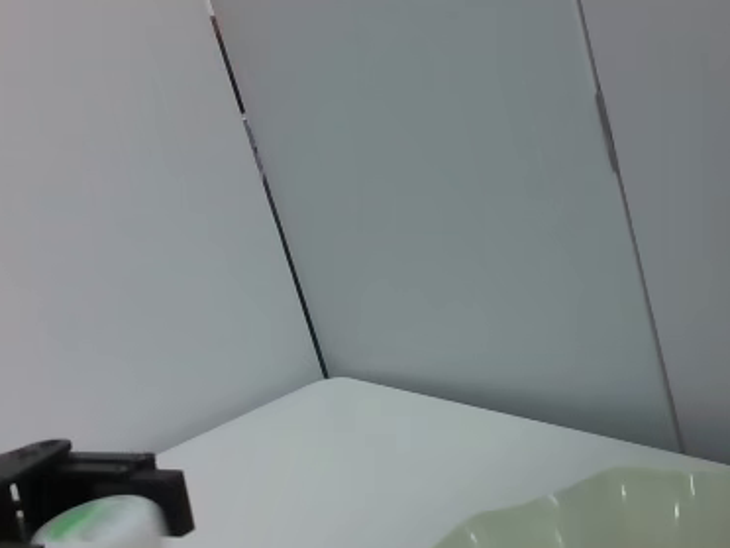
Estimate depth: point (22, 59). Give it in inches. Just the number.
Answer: 34.7
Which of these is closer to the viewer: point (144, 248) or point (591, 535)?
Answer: point (591, 535)
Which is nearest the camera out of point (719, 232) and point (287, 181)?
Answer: point (719, 232)
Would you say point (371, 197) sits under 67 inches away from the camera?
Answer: yes
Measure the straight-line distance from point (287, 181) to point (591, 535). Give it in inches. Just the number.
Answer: 20.0
